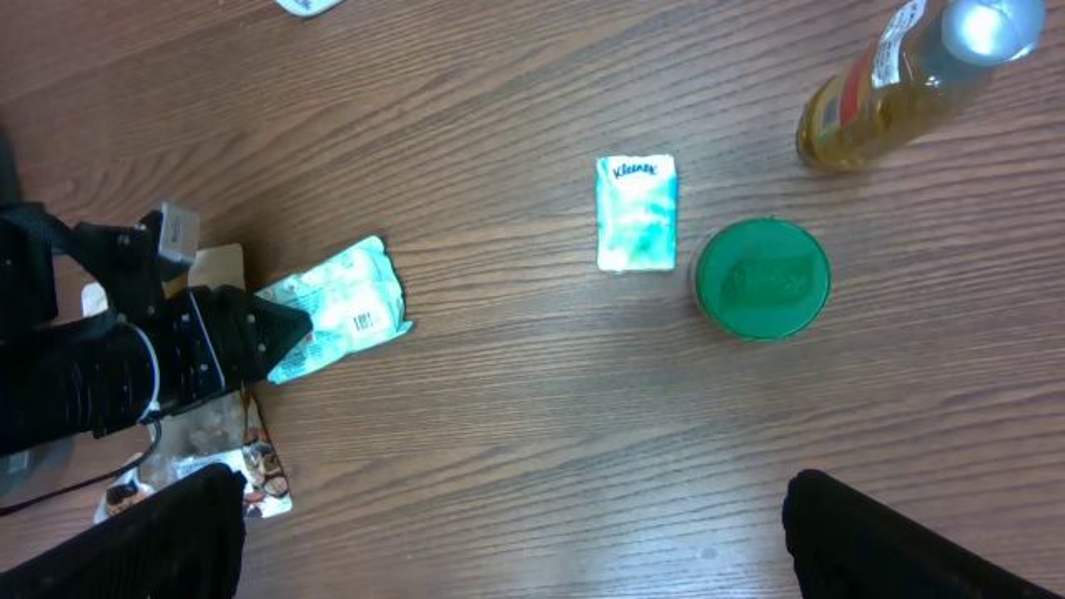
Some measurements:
### If the green-lidded jar and the bottle @ (919, 75) traded places, would the bottle @ (919, 75) then be on the left or right of the green-lidded jar in the photo?
left

### If I exchange the positions of the green-lidded jar and the bottle @ (919, 75), which way does the bottle @ (919, 75) travel in this photo, left or right?
left

